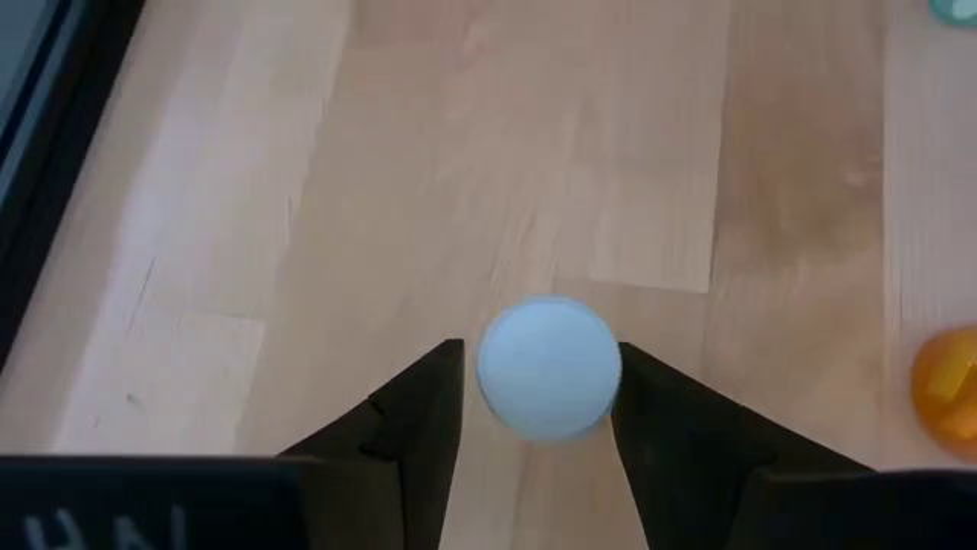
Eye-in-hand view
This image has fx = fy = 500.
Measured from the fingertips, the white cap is 2 cm away.
